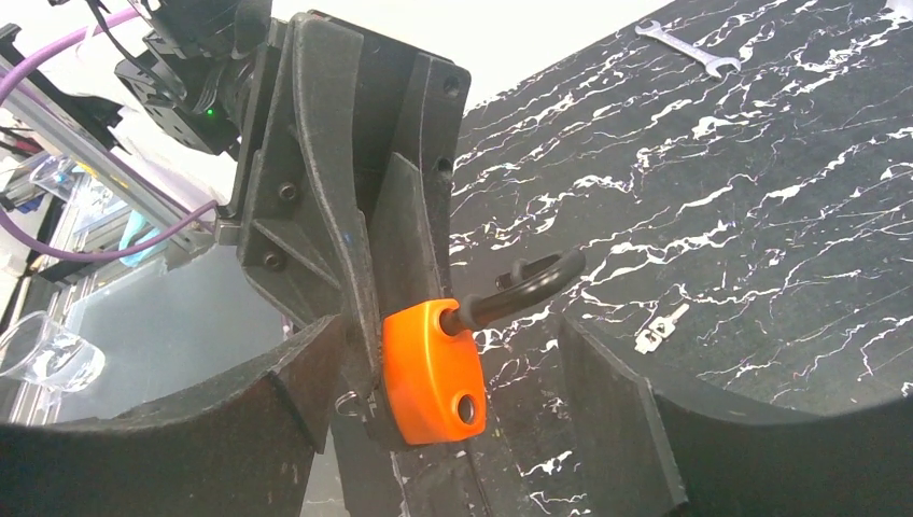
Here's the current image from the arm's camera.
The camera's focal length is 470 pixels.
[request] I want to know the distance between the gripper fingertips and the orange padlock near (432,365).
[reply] 0.7 inches.
